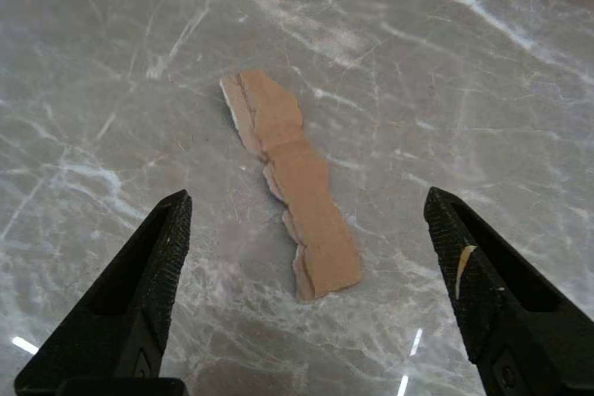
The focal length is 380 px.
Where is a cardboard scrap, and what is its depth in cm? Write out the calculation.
Pixel: (291, 180)
Endpoints: (269, 188), (327, 167)
Span in the image = sqrt((327 - 269)**2 + (188 - 167)**2) = 62 px
Physical span ~ 3.1 cm
Distance = focal length * physical span / span in the image = 380 * 3.1 / 62 = 19.0 cm
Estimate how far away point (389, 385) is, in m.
0.143
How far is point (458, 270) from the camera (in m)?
0.093
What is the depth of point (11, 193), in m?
0.166
